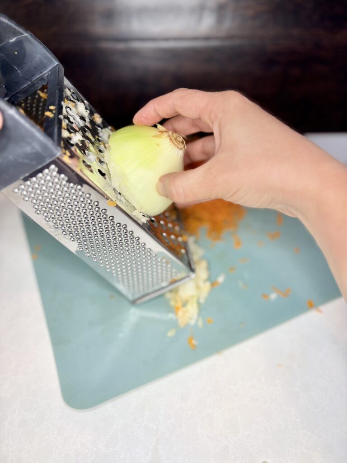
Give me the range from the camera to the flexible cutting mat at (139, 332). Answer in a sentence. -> It's 639 millimeters away.
